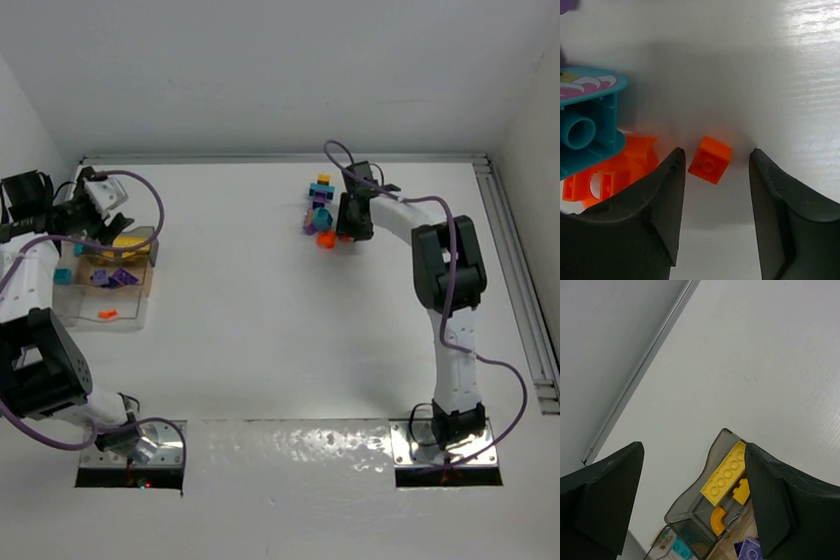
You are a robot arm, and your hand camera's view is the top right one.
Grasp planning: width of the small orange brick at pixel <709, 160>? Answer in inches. approx. 0.7 in
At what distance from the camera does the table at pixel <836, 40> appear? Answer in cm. approx. 12.6 cm
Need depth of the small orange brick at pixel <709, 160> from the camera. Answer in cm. approx. 13.8 cm
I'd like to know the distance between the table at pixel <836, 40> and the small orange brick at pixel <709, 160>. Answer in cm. approx. 7.9 cm
